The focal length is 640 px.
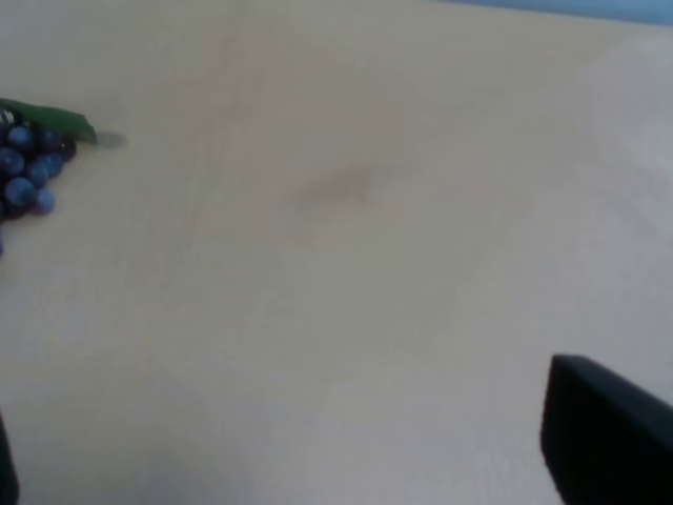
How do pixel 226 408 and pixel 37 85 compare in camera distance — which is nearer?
pixel 226 408

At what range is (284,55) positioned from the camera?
0.54 metres

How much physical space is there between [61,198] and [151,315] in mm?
121

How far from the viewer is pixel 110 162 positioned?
47.4cm

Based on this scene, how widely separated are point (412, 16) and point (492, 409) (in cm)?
36.5

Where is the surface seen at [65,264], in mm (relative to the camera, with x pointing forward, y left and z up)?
(424, 180, 1)

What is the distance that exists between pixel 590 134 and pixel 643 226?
90mm

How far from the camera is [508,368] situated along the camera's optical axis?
0.39 m

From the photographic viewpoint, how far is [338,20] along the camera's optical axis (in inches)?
22.43

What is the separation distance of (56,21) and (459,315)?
0.43 m

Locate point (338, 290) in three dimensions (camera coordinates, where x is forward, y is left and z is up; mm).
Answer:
(415, 3, -16)

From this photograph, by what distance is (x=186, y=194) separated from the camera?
18.05 inches

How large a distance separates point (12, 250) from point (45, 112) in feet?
0.32

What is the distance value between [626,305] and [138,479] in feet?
1.01

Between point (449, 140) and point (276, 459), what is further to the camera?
point (449, 140)

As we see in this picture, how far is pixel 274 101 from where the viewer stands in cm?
51.2

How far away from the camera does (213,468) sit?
1.151ft

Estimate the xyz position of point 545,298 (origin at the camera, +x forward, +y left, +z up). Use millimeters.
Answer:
(413, -129, -21)

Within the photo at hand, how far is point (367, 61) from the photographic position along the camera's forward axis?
0.54m

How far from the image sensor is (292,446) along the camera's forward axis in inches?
14.09

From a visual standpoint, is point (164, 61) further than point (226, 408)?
Yes
